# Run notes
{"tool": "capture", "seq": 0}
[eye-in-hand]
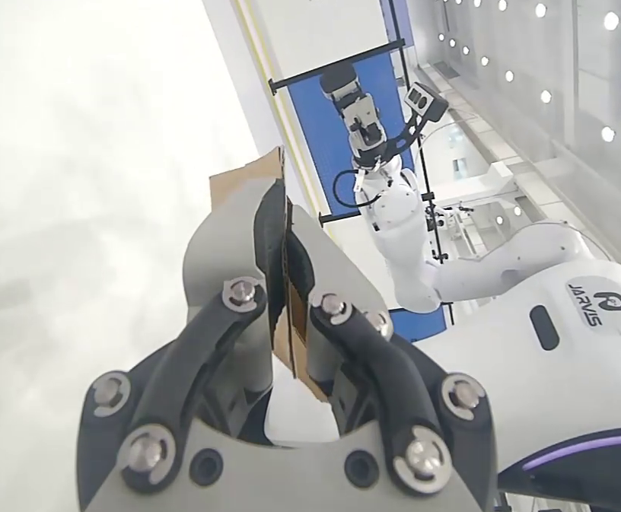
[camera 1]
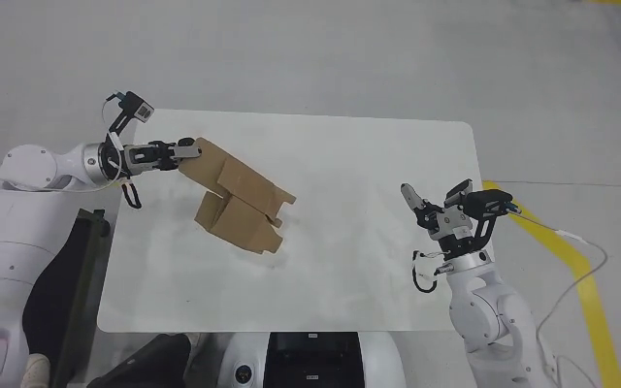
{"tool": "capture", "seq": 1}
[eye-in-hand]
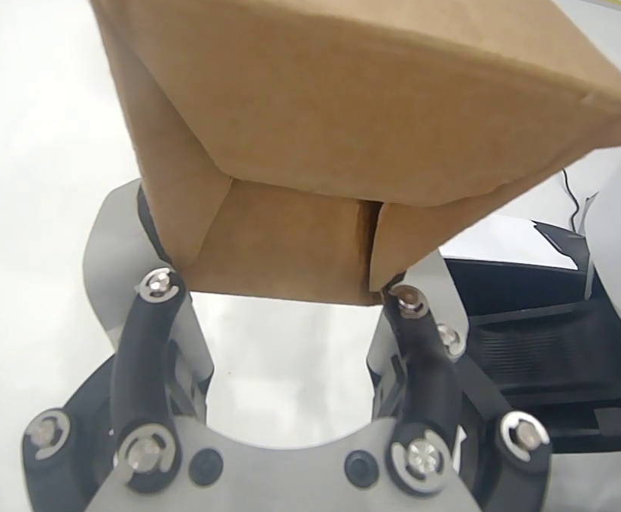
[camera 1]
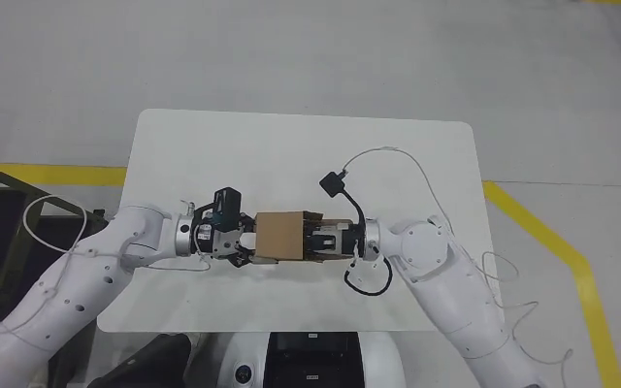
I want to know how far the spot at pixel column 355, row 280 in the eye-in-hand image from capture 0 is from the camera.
4.1 inches.

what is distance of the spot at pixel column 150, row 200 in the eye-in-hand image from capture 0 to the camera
17.7 inches.

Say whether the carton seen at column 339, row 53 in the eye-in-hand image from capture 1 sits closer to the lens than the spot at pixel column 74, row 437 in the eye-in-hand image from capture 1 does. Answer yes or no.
Yes.

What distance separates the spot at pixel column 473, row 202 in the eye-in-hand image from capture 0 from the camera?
241.7 inches.

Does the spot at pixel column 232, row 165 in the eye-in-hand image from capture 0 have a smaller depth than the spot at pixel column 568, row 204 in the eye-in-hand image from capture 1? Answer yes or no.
Yes.

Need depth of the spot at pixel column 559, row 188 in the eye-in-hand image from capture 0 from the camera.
222.1 inches.

